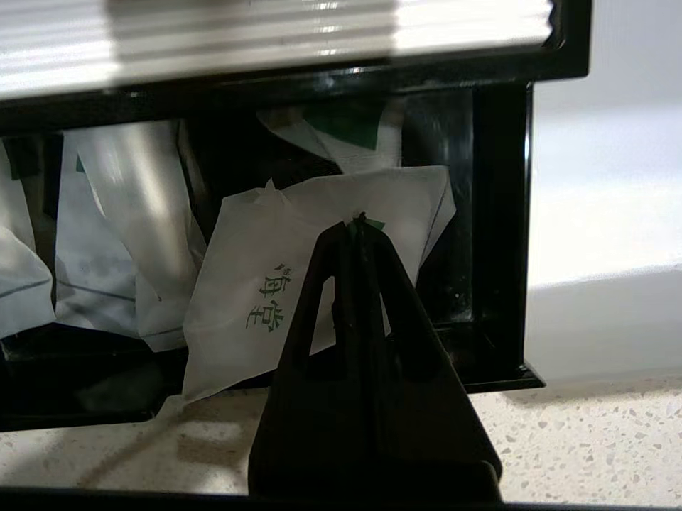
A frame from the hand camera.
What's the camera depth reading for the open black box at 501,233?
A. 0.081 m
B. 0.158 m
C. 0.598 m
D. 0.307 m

B

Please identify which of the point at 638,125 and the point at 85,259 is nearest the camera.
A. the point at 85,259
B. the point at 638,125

A

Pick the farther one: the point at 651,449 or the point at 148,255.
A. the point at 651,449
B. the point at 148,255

A

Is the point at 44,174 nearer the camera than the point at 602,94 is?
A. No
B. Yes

B

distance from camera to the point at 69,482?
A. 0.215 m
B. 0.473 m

A

